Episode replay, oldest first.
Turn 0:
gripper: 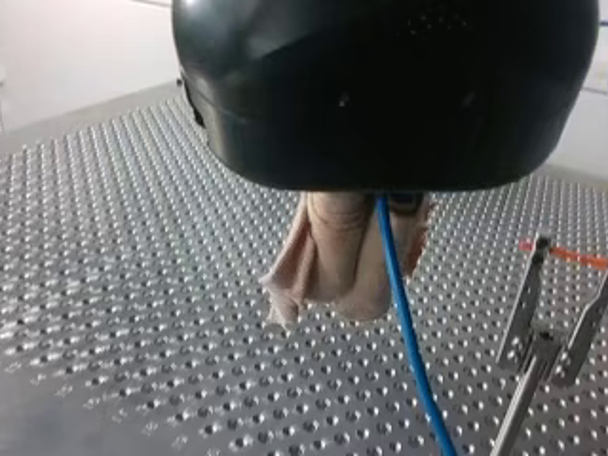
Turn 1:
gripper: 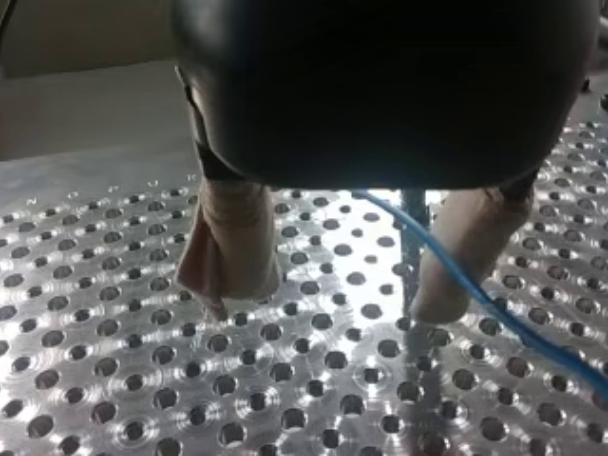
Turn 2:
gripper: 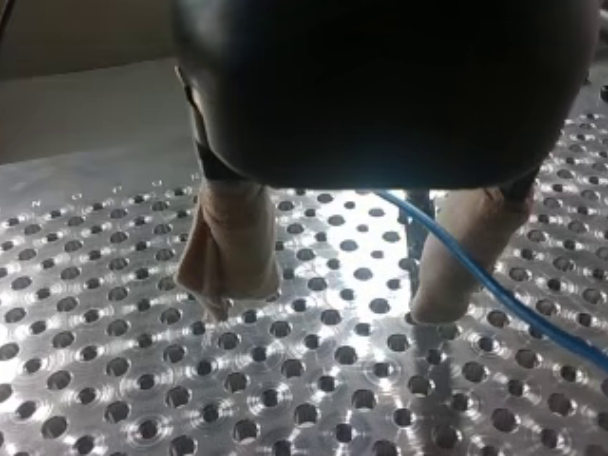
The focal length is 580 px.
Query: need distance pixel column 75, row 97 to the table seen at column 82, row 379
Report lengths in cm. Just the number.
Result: 209.9
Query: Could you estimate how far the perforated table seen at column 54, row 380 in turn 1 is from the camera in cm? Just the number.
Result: 20.7
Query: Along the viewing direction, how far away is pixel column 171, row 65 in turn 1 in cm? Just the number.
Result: 230.7
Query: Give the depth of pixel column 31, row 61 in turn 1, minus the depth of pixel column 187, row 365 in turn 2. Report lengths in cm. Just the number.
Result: 205.7
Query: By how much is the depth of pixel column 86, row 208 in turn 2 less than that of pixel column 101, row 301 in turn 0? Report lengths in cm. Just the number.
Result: 13.2
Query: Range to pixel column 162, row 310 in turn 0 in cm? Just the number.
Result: 42.4
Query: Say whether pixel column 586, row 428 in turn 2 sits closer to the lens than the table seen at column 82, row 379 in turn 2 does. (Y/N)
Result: Y
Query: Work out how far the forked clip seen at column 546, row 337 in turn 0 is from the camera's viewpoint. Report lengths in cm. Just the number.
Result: 23.8
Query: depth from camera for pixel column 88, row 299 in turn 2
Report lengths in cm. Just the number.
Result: 24.0
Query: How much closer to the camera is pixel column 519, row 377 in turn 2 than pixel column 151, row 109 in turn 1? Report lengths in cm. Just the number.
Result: 180.3
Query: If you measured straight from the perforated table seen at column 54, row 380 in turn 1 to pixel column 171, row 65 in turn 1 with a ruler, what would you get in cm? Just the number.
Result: 225.1
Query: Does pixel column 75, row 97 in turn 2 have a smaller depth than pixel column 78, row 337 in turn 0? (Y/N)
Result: N
